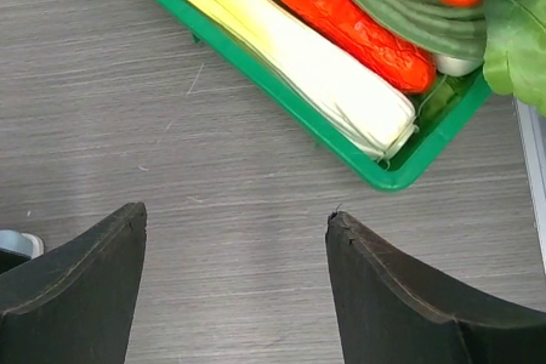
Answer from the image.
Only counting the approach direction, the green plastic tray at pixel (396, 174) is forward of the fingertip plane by 96 millimeters.
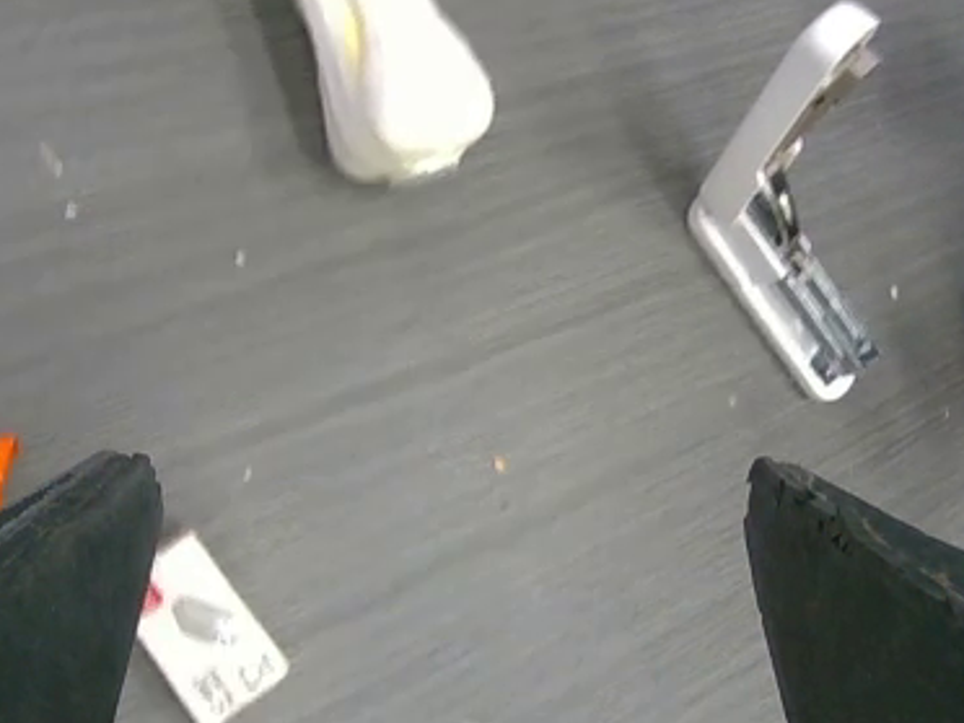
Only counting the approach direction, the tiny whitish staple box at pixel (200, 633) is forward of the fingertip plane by 51 millimeters.
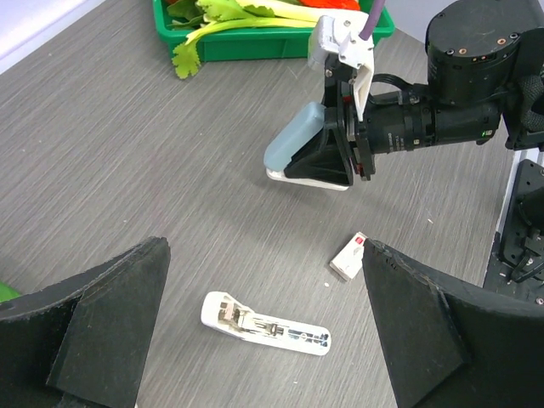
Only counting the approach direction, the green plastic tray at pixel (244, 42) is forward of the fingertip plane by 415 millimeters.
